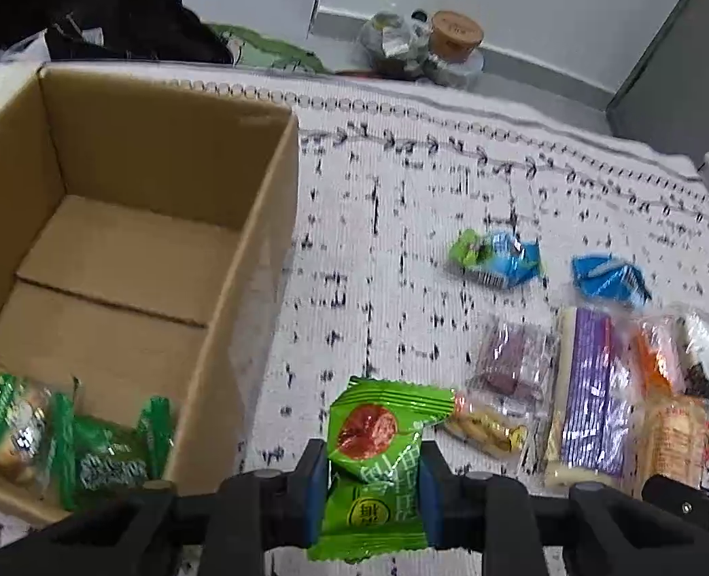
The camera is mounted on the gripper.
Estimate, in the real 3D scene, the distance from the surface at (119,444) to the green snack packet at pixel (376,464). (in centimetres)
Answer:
roughly 11.6 centimetres
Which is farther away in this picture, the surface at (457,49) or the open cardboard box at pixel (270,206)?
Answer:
the surface at (457,49)
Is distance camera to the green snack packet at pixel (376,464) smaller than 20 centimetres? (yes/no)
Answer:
Yes.
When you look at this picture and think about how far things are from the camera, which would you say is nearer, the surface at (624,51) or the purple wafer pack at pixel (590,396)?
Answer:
The nearer one is the purple wafer pack at pixel (590,396).
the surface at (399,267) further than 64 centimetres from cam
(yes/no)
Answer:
No.
